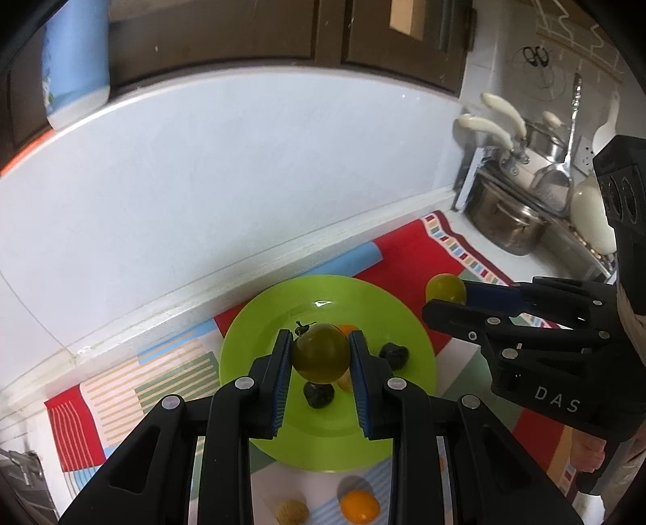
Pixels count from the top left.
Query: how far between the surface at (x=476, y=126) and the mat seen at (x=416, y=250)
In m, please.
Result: About 0.251 meters.
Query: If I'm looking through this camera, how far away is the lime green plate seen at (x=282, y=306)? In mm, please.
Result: The camera is 275 millimeters from the lime green plate seen at (x=282, y=306).
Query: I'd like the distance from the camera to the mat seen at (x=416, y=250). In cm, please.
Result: The camera is 37.5 centimeters from the mat seen at (x=416, y=250).
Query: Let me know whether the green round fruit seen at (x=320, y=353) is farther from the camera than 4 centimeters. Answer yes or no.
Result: yes
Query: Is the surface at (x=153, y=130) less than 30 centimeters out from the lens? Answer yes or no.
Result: yes
